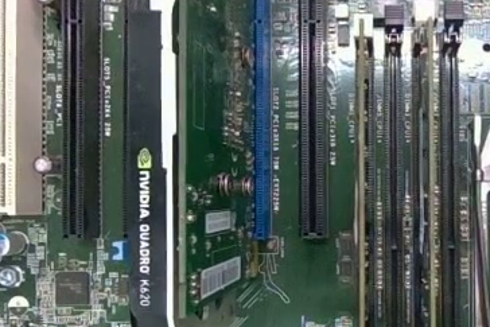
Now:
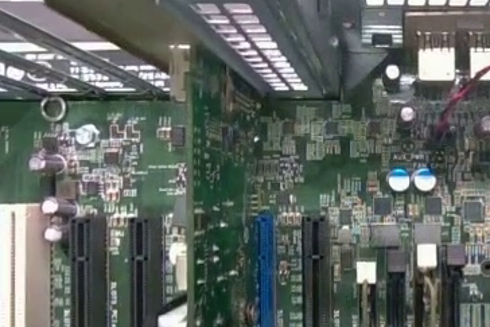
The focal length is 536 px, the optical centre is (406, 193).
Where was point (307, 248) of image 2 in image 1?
[304, 13]
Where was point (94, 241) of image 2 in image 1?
[87, 6]
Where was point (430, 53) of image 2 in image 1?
out of view
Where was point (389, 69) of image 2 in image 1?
out of view
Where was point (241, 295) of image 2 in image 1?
[236, 26]
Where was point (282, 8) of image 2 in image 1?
out of view
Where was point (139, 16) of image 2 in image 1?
out of view
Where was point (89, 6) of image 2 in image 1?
out of view
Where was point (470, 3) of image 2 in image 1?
out of view
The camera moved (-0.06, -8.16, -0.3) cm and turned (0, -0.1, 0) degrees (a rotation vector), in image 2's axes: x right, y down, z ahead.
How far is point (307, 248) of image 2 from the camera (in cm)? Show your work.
Match in image 1: (304, 13)
Lens distortion: small
Without the rotation = (304, 13) rotated by (0, 0.1, 0) degrees = (305, 13)
Shift in y = 13 − 248 = -235 px
Pixels from centre = 13 − 193 = -180 px
Depth = (focal length × move down − pixels from centre × move ahead) / shift = (536 × (-8.16) − (-180) × (-0.3)) / (-235) = (-4373.76 − 54) / (-235) = -4427.76 / (-235) = 18.8 cm
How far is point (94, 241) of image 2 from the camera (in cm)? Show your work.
Match in image 1: (87, 6)
Lens distortion: too large to triangulate
Depth by eye ≈ 18.8 cm
